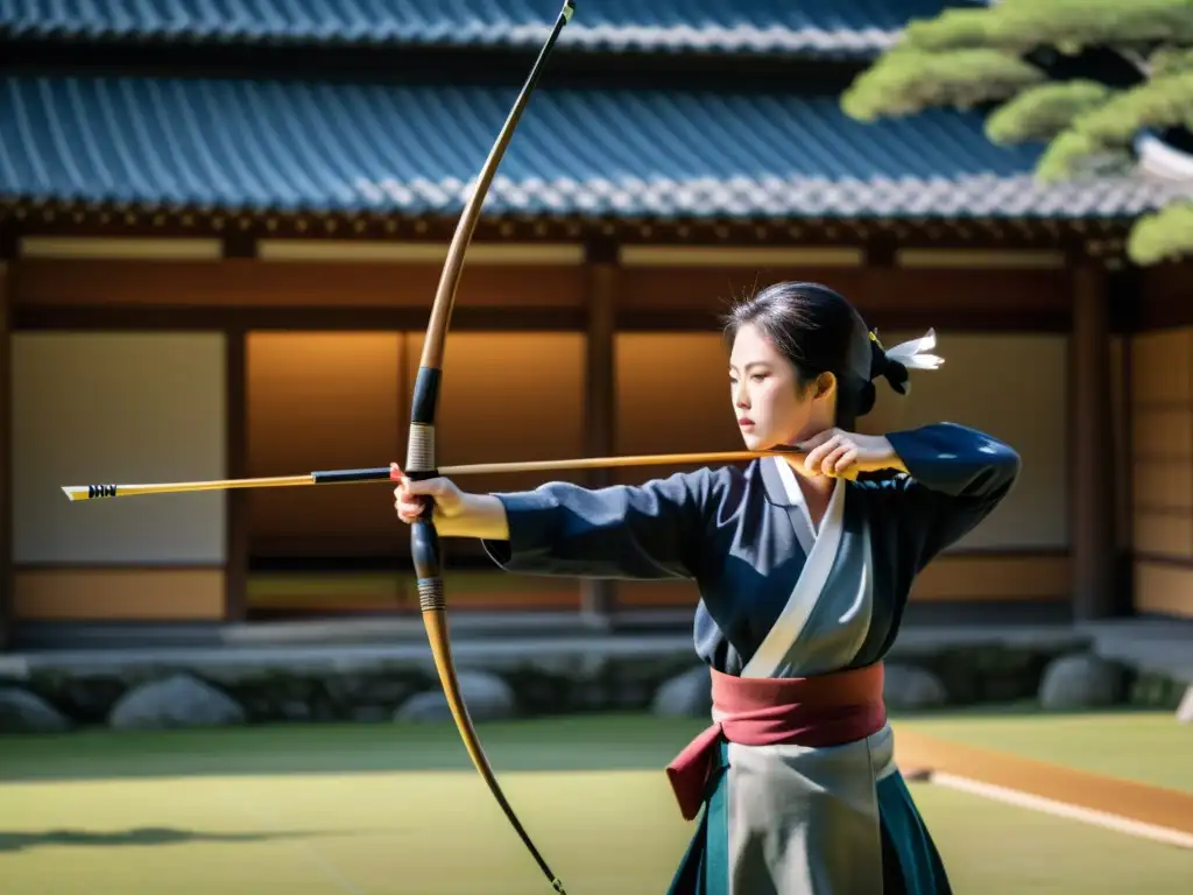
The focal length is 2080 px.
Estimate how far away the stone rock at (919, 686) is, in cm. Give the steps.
Endpoints: (884, 692), (947, 692)
Actual span ≈ 33.3 cm
Span in the image = 947 − 884 = 63 px
Depth = focal length × actual span / span in the image = 2080 × 33.3 / 63 = 1099.4 cm
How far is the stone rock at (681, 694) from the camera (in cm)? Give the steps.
Endpoints: (652, 701), (711, 701)
Actual span ≈ 29.6 cm
Span in the image = 711 − 652 = 59 px
Depth = focal length × actual span / span in the image = 2080 × 29.6 / 59 = 1043.5 cm
